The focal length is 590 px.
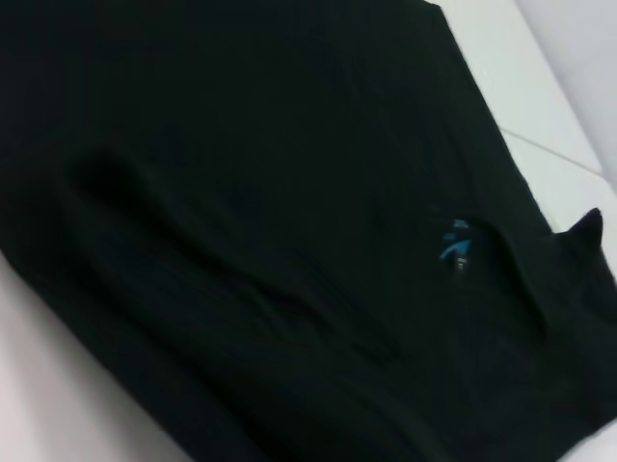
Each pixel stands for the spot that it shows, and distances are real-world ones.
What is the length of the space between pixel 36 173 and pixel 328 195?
0.162 m

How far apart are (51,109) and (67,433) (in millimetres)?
121

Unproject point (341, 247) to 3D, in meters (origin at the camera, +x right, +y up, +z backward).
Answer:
(0.022, -0.008, -0.317)

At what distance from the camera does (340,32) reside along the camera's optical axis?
433mm

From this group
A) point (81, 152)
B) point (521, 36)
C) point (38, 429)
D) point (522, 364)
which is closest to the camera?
point (38, 429)

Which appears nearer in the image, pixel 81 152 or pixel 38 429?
pixel 38 429

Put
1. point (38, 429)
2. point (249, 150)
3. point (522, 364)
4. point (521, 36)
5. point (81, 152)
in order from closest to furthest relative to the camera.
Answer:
point (38, 429), point (81, 152), point (249, 150), point (522, 364), point (521, 36)

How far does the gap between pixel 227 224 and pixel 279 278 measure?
0.112 feet

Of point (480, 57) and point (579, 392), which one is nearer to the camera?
point (579, 392)

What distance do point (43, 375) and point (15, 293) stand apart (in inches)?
1.10

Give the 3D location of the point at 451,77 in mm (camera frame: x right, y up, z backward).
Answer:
(136, 142, -536)

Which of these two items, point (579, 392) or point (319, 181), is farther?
point (579, 392)

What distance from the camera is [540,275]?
470 millimetres

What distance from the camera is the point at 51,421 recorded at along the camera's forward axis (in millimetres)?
176

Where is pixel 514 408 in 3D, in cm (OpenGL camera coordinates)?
(12.7, -10.5, -35.6)

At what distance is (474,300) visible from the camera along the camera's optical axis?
1.265 ft

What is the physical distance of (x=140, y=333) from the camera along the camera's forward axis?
0.207m

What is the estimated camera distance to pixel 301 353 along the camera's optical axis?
9.99 inches

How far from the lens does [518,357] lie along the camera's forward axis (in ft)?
1.280

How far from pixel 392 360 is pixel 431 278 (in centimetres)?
8.0

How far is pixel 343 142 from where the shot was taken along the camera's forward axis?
36.5 centimetres

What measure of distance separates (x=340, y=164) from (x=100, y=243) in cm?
17.6

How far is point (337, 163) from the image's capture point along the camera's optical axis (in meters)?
0.350
